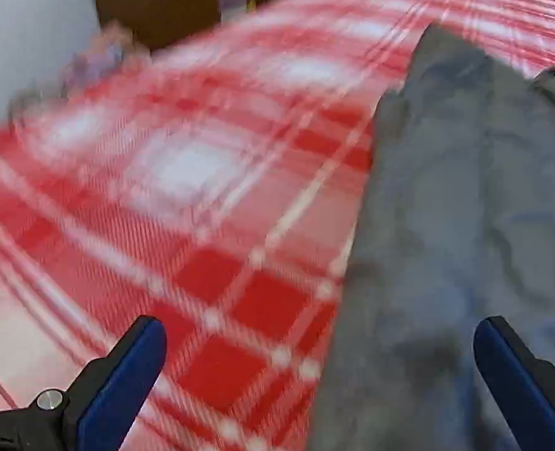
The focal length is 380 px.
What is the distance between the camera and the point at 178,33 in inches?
58.39

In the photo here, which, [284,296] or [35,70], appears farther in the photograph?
[35,70]

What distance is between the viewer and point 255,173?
0.245 m

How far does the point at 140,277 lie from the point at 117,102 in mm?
229

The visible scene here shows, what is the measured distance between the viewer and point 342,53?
0.388m

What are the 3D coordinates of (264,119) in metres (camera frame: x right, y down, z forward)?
(-0.011, -0.082, 0.294)

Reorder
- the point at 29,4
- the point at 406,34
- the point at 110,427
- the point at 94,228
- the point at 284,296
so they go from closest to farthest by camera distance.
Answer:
the point at 110,427, the point at 284,296, the point at 94,228, the point at 406,34, the point at 29,4

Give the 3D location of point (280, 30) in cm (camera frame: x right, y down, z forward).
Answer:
(-0.1, -25.6, 46.6)

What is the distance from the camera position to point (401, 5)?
556 mm

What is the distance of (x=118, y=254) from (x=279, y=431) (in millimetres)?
129

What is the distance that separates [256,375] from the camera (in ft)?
0.501

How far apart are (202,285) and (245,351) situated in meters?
0.043

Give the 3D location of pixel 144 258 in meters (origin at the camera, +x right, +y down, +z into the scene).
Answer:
(-0.072, 0.018, 0.201)

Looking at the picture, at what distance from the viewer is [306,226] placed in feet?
0.690

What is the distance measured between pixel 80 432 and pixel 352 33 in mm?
495

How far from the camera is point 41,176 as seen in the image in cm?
26.8

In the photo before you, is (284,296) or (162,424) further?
(284,296)

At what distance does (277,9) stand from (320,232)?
19.61 inches

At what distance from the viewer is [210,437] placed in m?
0.134

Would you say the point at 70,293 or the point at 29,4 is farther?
the point at 29,4

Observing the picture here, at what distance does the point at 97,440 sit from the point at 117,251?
0.150 meters

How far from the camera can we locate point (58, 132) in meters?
0.318

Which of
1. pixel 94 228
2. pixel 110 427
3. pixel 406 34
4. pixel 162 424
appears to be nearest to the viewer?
pixel 110 427
